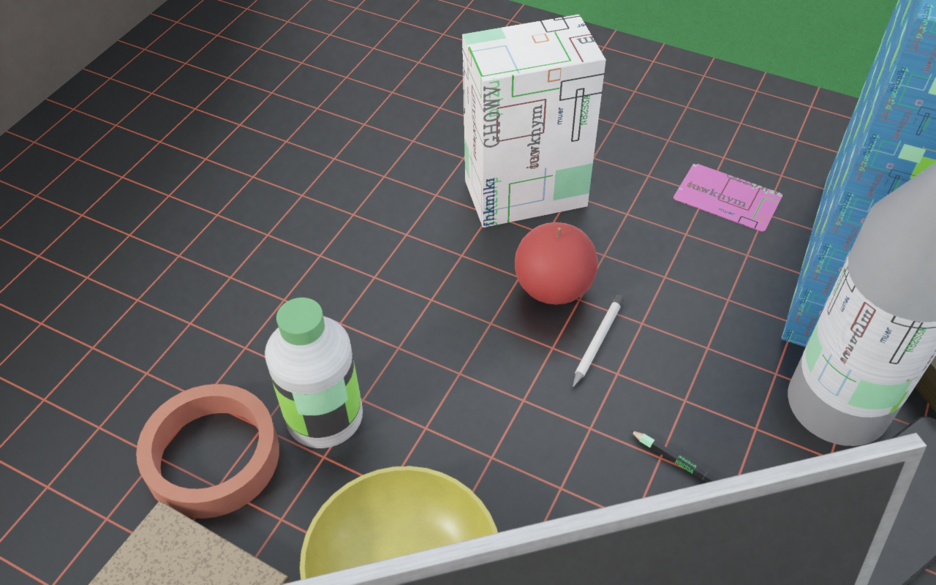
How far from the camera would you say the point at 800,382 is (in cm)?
67.9

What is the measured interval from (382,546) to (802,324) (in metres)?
0.361

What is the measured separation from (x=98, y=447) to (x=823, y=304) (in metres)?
0.551

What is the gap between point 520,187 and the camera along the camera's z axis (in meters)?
0.795

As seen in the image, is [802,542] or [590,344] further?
[590,344]

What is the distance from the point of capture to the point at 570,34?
73.2 centimetres

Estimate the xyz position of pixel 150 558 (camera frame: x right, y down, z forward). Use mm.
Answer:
(-209, 175, 608)

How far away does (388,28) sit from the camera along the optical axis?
1013mm

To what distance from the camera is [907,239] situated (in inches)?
21.08

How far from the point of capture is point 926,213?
52.5cm

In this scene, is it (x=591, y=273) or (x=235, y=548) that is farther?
(x=591, y=273)

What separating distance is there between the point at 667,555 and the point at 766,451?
0.909 feet

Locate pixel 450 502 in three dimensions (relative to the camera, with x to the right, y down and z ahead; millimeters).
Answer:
(-12, 143, 633)

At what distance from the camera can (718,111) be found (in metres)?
0.918

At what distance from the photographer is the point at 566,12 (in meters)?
2.303

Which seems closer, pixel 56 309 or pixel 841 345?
pixel 841 345

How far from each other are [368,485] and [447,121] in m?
0.416

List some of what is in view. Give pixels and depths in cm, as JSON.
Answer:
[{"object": "box", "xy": [530, 118], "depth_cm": 73.8}, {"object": "card", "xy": [728, 197], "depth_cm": 84.2}]
